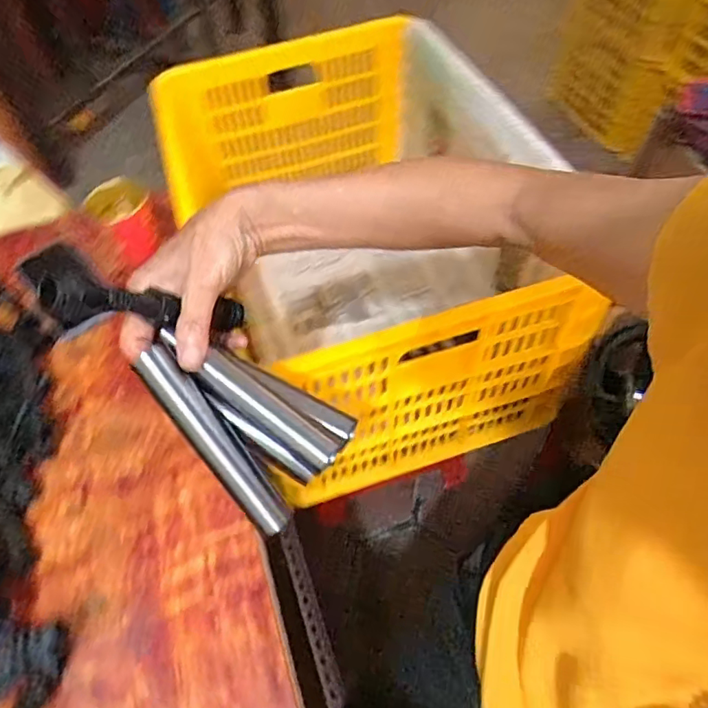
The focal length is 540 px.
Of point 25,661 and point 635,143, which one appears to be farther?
point 635,143

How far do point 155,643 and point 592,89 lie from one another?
206.6cm

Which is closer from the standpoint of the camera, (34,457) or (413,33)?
(34,457)

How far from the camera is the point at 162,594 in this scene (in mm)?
453

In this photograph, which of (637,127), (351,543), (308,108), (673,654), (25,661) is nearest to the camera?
(673,654)

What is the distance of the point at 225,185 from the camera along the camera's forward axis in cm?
96.4

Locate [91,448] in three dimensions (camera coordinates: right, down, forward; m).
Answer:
(-0.267, 0.096, 0.533)

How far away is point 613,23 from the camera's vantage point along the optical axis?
65.04 inches

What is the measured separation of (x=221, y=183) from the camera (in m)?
0.96

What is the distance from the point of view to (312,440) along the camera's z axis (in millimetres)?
339

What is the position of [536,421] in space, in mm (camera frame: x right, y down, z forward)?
(240, 89, 722)

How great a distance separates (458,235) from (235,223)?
0.541 feet

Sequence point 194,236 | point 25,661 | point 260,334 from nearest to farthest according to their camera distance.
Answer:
point 194,236
point 25,661
point 260,334

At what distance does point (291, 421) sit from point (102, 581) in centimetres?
26.6

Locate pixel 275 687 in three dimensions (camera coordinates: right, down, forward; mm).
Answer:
(-60, 256, 411)

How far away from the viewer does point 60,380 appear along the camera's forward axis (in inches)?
22.50

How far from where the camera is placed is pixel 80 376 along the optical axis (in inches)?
22.69

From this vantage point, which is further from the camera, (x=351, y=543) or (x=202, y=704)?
(x=351, y=543)

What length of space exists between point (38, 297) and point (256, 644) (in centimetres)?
49.8

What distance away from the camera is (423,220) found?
391mm

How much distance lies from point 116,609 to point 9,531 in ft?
0.41

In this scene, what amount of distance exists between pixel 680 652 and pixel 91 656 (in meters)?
0.42

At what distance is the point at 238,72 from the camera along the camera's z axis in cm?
82.3
